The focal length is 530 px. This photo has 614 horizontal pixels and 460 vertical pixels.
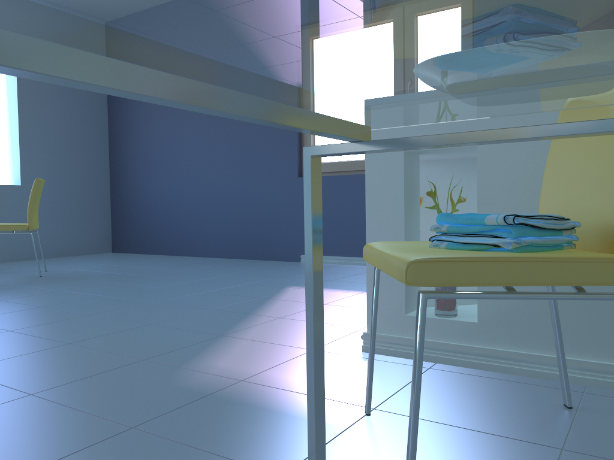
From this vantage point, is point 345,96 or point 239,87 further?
point 345,96

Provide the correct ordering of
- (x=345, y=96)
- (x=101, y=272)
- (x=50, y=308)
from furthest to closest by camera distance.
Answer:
(x=101, y=272)
(x=50, y=308)
(x=345, y=96)

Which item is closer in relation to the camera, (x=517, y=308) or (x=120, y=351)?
(x=517, y=308)

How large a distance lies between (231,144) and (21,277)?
2.04m

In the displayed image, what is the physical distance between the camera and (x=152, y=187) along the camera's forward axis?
5.44m

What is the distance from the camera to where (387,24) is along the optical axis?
1.16ft

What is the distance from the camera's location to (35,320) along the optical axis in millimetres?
2254

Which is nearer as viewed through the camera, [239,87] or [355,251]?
[239,87]

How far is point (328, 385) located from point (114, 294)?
6.25 ft

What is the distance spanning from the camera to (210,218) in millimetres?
5014

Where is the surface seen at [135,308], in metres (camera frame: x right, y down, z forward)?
(-0.80, 0.37, 2.48)

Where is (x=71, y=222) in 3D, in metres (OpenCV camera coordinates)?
(-2.41, -0.08, 5.42)

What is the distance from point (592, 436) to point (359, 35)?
1005 mm

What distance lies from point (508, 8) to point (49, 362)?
166cm

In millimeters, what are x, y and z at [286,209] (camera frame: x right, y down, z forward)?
(-171, -171, 4525)

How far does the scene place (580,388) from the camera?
1315 millimetres

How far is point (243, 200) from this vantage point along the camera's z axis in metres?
4.78

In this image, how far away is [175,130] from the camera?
205 inches

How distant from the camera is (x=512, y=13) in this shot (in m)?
0.34

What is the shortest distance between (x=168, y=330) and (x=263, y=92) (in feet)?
5.36

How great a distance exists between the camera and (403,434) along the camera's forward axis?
1.07m

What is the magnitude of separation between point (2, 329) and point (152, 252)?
3.41 m

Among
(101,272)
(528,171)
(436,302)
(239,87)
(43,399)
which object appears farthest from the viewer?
(101,272)
